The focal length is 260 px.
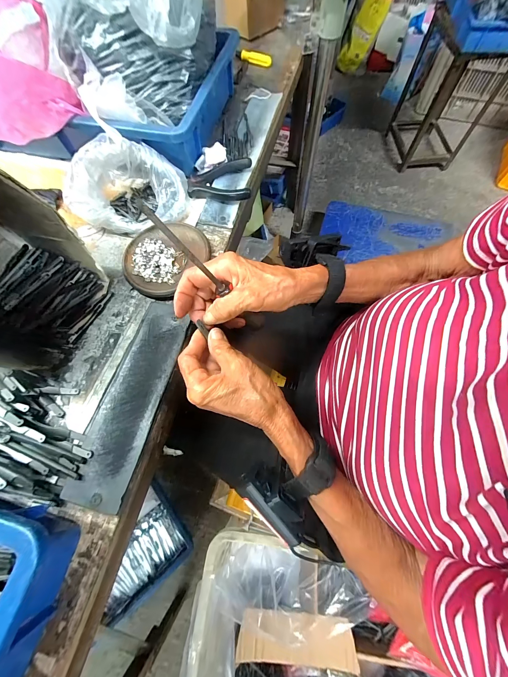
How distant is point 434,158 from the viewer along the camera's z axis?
123.6 centimetres

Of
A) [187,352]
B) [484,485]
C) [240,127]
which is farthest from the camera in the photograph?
[240,127]

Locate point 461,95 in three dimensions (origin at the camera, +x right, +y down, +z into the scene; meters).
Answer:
(1.071, -1.255, 1.334)

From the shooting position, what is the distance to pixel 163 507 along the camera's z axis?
74.8 centimetres

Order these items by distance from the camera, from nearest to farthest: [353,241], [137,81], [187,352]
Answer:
[187,352] → [137,81] → [353,241]

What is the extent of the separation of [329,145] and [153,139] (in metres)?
1.424

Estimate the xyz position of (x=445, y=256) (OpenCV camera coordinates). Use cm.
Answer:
(20.9, -8.9, 28.2)

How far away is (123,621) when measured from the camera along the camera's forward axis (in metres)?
0.645

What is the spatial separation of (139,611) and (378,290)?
0.954 metres

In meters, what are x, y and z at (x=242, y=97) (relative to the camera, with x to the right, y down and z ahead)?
(-0.021, -0.456, 0.489)

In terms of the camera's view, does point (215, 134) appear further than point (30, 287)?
Yes

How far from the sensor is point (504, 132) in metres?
1.380

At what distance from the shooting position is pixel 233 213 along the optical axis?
376 mm

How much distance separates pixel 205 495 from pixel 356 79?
8.335ft

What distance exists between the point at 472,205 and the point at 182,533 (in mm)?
1725

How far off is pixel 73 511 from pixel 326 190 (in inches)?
58.20

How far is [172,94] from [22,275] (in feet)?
1.080

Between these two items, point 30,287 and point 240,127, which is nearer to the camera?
point 30,287

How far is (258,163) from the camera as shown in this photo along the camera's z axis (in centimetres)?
42.8

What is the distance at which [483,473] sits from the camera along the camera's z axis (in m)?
0.163

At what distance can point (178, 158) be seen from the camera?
38.3 centimetres

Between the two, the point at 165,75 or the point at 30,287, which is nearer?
the point at 30,287

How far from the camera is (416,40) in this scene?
4.303 ft
